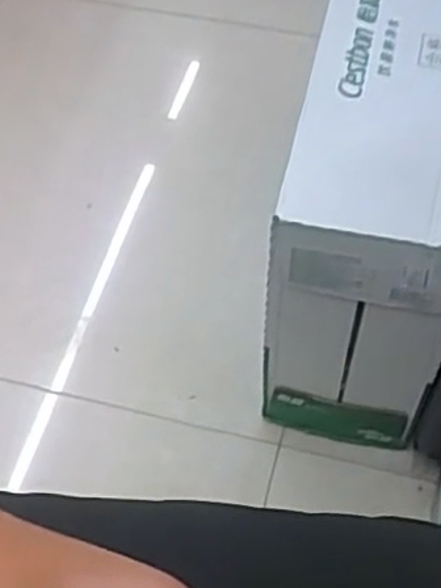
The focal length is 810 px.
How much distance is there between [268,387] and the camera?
0.956 meters

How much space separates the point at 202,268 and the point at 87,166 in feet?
1.037

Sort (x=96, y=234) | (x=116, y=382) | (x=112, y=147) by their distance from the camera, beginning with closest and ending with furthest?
(x=116, y=382) → (x=96, y=234) → (x=112, y=147)

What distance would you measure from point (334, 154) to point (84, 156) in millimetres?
584

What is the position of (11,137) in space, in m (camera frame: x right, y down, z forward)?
(-0.359, -0.267, 1.408)

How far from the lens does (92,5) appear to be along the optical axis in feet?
5.110

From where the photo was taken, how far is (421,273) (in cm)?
73.6

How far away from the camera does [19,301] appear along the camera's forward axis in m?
1.139

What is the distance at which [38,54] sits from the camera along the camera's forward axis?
1.537 metres

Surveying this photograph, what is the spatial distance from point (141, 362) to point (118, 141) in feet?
1.486

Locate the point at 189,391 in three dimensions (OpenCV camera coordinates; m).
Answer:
(-0.040, 0.127, 1.045)

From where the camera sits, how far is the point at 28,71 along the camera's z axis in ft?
4.944

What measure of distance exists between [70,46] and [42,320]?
0.652 m

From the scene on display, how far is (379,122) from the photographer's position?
0.858 metres

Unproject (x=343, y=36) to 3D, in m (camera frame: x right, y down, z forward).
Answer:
(0.130, -0.272, 0.889)

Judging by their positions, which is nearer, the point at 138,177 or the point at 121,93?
the point at 138,177

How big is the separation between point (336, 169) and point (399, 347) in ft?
0.665

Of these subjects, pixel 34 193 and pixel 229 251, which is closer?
pixel 229 251

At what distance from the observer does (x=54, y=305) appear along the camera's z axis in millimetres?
1123

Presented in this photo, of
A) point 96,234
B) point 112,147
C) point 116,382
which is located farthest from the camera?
point 112,147

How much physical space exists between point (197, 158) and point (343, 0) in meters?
0.418

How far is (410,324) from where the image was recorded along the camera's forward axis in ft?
2.631
